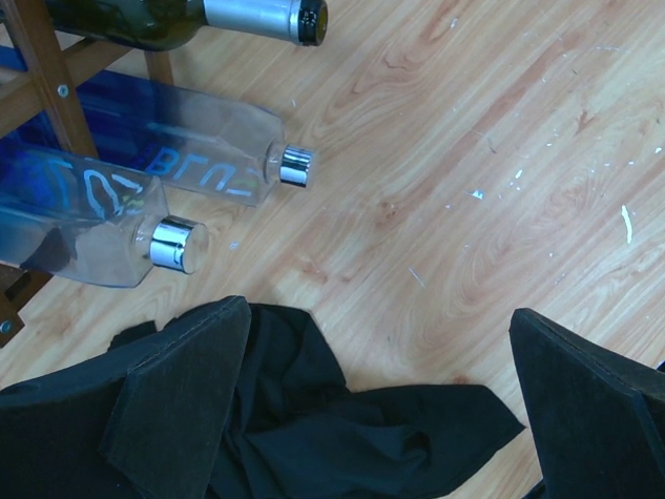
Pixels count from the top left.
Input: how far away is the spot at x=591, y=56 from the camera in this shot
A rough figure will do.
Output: Approx. 387 millimeters
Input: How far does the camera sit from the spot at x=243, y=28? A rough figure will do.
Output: Approx. 282 millimeters
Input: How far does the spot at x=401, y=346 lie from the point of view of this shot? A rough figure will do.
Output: Approx. 415 millimeters
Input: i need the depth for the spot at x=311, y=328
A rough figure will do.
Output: Approx. 419 millimeters
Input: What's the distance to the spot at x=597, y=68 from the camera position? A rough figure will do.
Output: Approx. 386 millimeters
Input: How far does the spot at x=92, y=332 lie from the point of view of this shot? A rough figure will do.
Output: Approx. 467 millimeters
